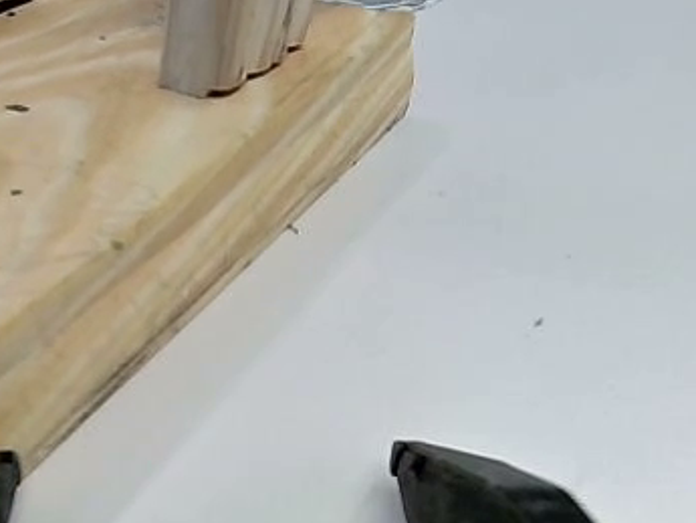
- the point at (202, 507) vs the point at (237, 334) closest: the point at (202, 507)
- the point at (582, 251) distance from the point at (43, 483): 5 inches
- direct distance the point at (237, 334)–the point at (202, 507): 2 inches
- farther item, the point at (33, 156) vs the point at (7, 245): the point at (33, 156)
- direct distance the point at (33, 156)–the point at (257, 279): 2 inches
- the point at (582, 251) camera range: 7 inches
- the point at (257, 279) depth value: 6 inches
